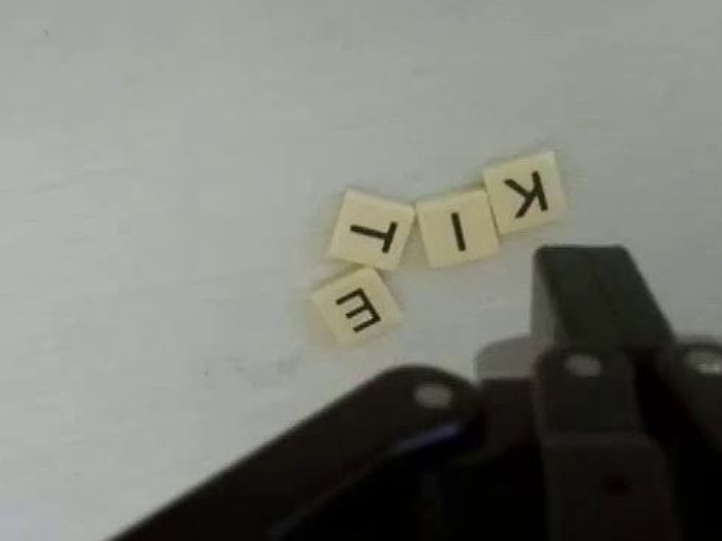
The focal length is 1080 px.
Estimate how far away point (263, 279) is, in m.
0.287
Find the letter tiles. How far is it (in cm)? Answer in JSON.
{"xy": [457, 226], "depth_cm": 28.3}
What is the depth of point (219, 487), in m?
0.105
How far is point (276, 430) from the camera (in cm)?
30.7
